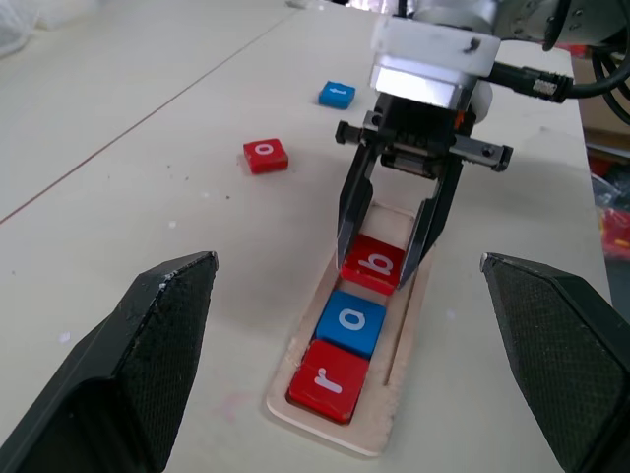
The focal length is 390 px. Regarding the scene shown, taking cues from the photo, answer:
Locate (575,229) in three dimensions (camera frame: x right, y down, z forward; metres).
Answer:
(0.196, -0.009, 0.284)

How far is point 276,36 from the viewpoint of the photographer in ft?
1.58

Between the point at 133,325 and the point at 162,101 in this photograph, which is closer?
the point at 133,325

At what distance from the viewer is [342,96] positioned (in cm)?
36.9

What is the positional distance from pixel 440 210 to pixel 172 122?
235 millimetres

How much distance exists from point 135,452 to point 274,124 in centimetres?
30.7

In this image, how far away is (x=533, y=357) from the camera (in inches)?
3.13

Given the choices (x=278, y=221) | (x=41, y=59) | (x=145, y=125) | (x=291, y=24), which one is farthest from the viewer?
(x=291, y=24)

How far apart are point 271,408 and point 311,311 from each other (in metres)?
0.06

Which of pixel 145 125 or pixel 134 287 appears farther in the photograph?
pixel 145 125

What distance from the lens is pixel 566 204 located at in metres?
0.30

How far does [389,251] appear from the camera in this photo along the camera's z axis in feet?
0.74

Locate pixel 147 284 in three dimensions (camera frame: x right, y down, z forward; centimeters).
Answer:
(-3.1, 0.8, 7.3)

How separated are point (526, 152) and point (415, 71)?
0.24 meters

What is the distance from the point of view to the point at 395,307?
217 mm

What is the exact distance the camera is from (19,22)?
0.38 m

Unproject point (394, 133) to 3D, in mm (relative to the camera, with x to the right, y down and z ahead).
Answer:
(43, -57, 204)

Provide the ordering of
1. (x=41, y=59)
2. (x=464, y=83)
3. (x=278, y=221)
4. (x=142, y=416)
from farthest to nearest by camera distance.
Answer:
1. (x=41, y=59)
2. (x=278, y=221)
3. (x=464, y=83)
4. (x=142, y=416)

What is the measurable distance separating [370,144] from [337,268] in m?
0.07

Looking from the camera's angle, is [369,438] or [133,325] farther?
[369,438]

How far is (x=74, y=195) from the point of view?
0.837ft

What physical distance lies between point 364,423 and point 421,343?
2.20 inches

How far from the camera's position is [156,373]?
6.7 cm
